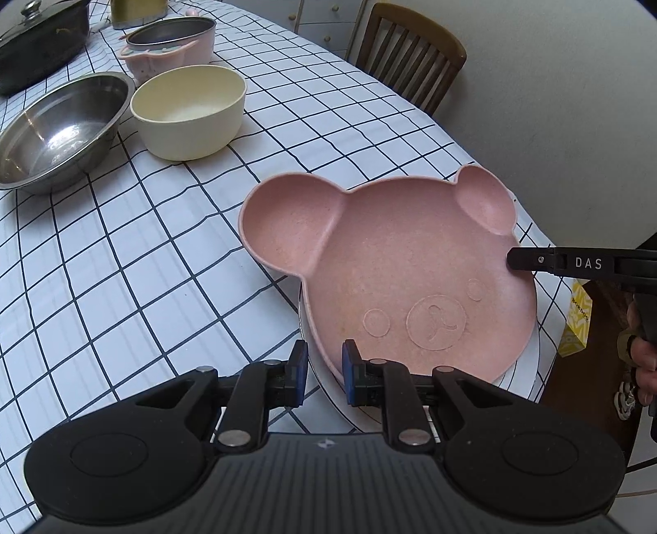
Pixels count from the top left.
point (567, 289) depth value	29.3 centimeters
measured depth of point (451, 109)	88.3 centimeters
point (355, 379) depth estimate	10.0 centimeters
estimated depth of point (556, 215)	78.7 centimeters
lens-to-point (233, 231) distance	23.0 centimeters
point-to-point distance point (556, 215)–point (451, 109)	50.2 centimeters
